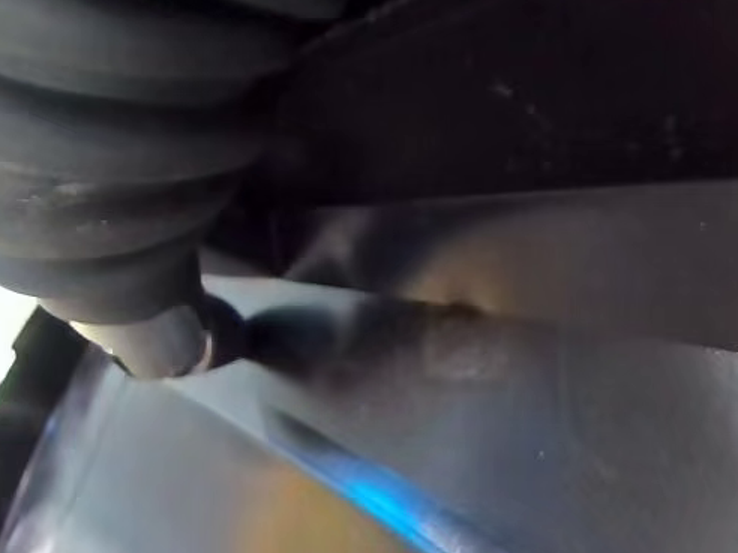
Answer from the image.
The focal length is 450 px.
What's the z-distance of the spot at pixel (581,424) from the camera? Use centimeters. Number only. 6.9
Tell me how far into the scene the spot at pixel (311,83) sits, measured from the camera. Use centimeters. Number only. 8.3
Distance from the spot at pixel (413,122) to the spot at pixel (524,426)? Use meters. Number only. 0.055
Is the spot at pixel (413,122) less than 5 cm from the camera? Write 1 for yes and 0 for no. 0
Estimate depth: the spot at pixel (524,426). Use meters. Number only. 0.073
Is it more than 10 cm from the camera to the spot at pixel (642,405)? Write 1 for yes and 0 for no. 0
